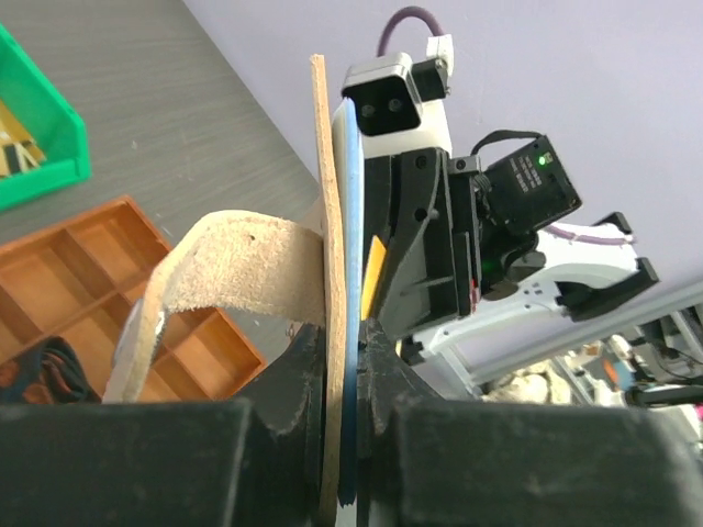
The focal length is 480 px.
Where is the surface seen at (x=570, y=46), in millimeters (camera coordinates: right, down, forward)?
(326, -323, 707)

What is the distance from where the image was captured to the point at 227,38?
90.2cm

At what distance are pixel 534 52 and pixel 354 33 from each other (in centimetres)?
29.8

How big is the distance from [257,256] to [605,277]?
19.88 inches

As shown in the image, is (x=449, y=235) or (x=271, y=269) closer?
(x=271, y=269)

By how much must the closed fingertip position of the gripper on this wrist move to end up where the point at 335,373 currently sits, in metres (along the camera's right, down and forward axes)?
(0.001, 0.004, -0.053)

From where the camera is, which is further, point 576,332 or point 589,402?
point 589,402

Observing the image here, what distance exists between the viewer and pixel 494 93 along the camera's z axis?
0.77 m

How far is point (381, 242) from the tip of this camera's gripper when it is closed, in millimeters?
113

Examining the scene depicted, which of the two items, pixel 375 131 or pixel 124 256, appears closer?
pixel 375 131

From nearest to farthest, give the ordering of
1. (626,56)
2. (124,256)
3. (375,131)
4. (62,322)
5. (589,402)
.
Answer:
1. (375,131)
2. (62,322)
3. (124,256)
4. (626,56)
5. (589,402)

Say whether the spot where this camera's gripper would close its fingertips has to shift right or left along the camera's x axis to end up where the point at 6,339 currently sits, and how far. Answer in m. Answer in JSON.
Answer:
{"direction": "left", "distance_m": 0.312}

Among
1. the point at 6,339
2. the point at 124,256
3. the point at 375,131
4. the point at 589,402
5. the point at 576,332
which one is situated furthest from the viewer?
the point at 589,402

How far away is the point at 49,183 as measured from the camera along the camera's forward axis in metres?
0.50

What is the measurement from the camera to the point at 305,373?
0.10m

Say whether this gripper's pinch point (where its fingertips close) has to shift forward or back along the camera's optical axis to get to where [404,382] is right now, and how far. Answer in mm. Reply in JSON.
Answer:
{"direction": "back", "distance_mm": 59}

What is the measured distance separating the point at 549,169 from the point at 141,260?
457 mm

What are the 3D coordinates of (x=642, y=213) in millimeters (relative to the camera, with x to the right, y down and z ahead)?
(468, -80, 764)

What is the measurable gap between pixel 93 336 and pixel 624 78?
78.4 centimetres

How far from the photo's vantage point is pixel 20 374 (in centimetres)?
36.7

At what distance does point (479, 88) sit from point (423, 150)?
0.58 metres

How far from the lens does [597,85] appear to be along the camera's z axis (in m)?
0.71

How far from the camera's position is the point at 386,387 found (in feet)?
0.29

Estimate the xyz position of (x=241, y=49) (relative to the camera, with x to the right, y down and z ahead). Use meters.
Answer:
(-0.211, -0.408, 0.903)

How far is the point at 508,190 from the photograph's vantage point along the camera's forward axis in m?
0.33

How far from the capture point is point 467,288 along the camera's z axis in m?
0.28

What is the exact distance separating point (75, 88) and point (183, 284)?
655mm
